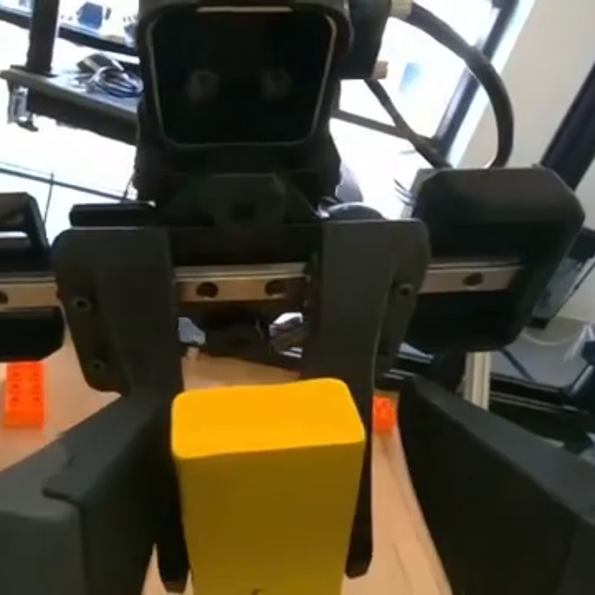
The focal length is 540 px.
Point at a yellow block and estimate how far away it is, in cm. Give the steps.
Location: (268, 471)
Edge pixels: (179, 486), (359, 486)
Span in pixels = 359 − 179 = 180 px
Physical span ≈ 2.8 cm
Depth = focal length × physical span / span in pixels = 540 × 2.8 / 180 = 8.4 cm
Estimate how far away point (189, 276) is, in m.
0.157
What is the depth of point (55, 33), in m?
0.984
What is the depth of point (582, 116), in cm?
51.5
